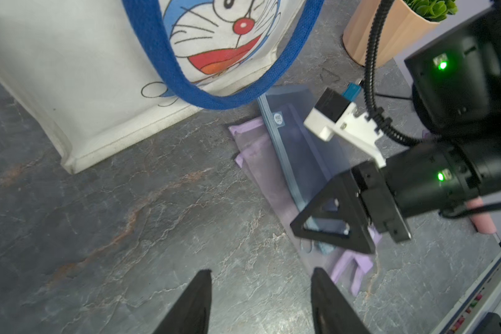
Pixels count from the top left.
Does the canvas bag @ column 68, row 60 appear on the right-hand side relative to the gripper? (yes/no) no
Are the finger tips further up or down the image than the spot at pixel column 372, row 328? Up.
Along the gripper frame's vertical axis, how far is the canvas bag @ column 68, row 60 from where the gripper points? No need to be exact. 8 centimetres up.
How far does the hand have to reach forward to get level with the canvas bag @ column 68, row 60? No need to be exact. 7 centimetres forward.
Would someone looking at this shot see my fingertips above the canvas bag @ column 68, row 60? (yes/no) No.
